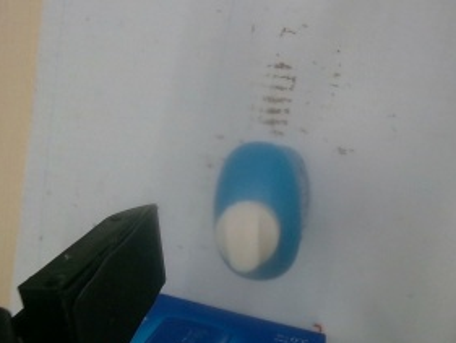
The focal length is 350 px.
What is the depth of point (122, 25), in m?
0.365
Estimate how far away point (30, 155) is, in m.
0.391
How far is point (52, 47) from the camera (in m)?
0.375
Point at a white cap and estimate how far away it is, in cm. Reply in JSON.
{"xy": [247, 226], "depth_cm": 17.7}
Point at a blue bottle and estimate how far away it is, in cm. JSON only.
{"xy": [262, 192], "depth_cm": 19.3}
